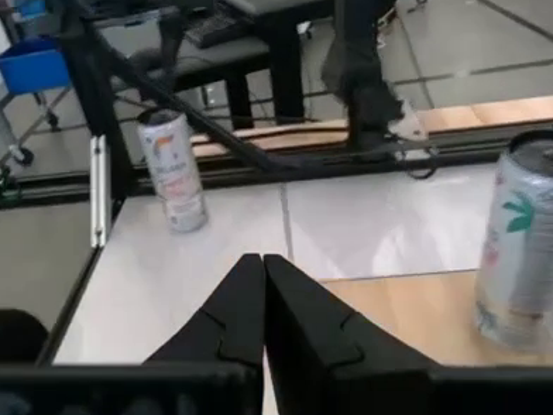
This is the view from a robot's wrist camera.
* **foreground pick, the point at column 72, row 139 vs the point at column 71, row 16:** point at column 71, row 16
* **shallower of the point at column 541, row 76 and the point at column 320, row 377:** point at column 320, row 377
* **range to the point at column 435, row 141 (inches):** 26.8
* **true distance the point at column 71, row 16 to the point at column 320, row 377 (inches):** 19.5
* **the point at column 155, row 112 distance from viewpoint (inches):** 21.6
